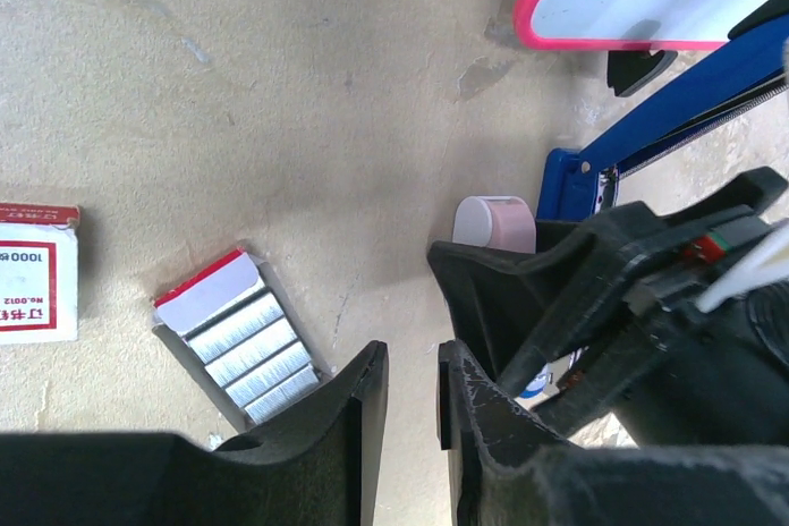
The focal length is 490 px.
Q1. How far to the side of the end effector does the red-and-white box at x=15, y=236 lie? Round it.
A1. Left 0.11 m.

